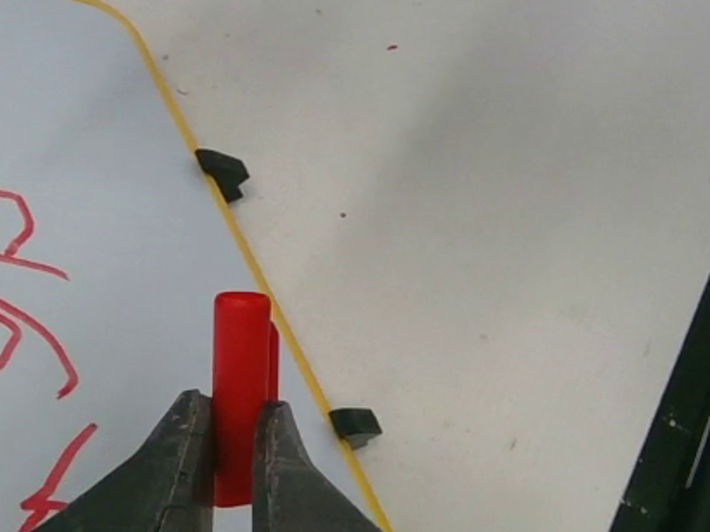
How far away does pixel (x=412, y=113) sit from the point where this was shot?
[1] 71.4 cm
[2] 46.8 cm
2
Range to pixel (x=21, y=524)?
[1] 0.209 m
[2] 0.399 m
1
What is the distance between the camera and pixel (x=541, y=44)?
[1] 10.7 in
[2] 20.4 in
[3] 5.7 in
2
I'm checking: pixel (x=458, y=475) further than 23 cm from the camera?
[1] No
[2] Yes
2
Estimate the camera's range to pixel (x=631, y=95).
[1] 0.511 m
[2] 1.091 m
1
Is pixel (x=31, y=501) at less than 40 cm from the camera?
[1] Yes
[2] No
1
